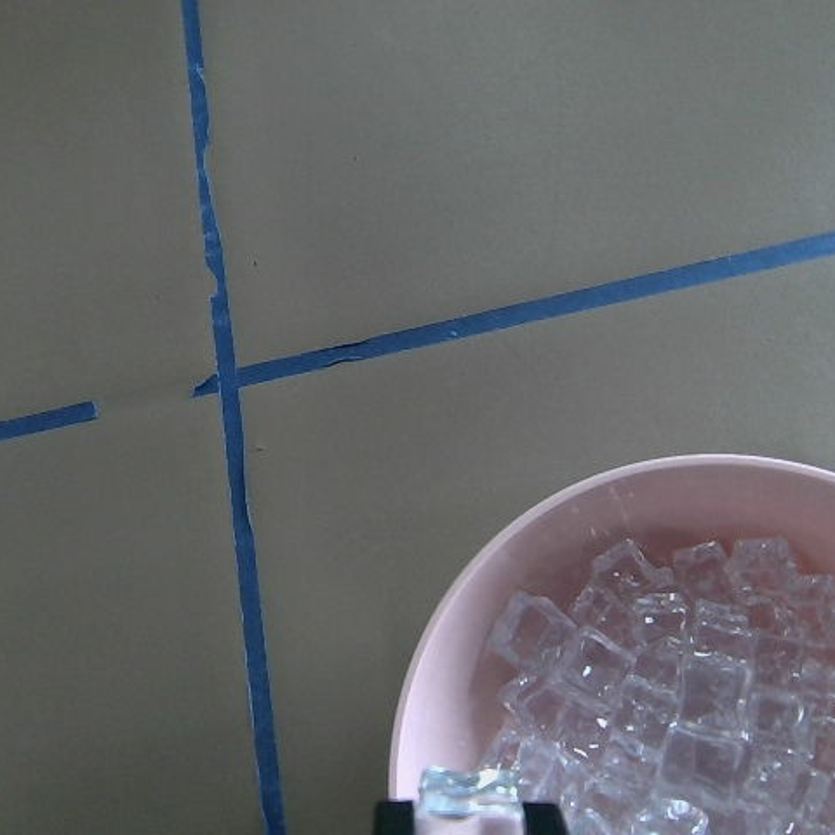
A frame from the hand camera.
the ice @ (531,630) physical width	0.025 m
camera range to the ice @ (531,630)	0.305 m
